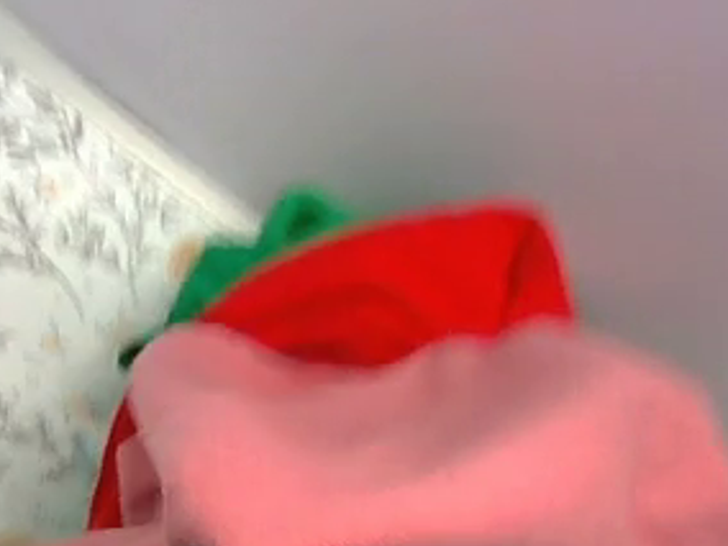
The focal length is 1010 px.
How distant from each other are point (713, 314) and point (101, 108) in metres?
0.348

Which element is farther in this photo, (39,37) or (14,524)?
(39,37)

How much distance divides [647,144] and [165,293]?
0.256 metres

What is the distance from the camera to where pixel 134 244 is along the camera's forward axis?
21.89 inches

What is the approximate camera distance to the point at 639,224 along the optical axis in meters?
0.507

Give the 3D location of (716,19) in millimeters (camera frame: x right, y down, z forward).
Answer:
(135, -96, 423)

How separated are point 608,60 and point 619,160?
0.169 ft

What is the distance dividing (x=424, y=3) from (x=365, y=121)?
7.8cm

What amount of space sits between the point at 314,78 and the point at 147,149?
119 mm

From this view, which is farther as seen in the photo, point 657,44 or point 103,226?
point 103,226

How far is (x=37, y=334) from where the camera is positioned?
50.6cm

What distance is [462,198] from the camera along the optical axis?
540 mm

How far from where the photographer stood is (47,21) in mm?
573

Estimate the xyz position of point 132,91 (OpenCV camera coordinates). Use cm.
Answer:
(-13.4, -10.3, 58.5)

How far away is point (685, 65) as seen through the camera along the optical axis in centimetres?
44.1

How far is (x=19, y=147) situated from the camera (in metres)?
0.542

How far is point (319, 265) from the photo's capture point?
17.40 inches

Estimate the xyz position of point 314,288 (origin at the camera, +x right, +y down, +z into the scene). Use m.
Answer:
(-0.022, 0.007, 0.433)

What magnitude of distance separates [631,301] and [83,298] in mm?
287

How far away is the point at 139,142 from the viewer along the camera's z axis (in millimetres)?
584

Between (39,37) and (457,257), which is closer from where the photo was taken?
(457,257)
